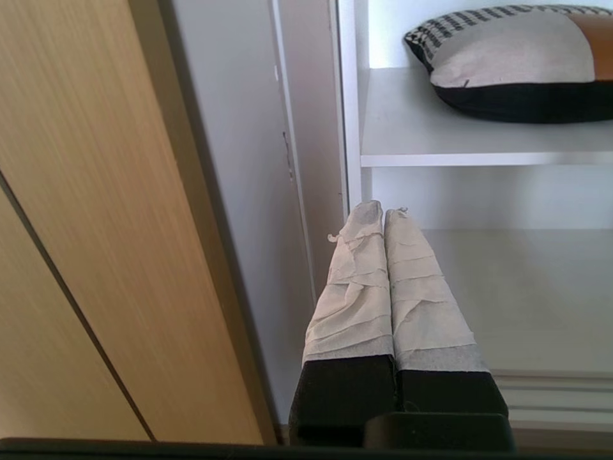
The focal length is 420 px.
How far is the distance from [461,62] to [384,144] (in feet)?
0.416

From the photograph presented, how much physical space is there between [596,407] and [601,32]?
66.5cm

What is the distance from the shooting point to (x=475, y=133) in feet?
1.656

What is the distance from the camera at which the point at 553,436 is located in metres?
0.714

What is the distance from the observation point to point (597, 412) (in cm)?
71.6

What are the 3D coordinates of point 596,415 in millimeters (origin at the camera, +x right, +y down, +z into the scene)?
(539, 346, 713)

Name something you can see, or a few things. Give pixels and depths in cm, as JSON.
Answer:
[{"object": "cushion", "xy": [569, 61], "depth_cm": 42.8}]

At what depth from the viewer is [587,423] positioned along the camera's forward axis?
2.322 ft

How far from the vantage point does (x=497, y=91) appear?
45.1cm

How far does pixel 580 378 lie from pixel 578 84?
0.611 meters

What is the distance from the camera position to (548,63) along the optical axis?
17.01 inches

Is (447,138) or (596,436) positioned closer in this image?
(447,138)

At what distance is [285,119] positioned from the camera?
0.480 m

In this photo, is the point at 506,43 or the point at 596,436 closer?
the point at 506,43

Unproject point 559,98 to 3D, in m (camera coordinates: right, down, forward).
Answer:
(0.290, -0.152, 0.450)

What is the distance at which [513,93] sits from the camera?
45.1 centimetres

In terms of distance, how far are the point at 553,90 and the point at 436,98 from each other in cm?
18.2
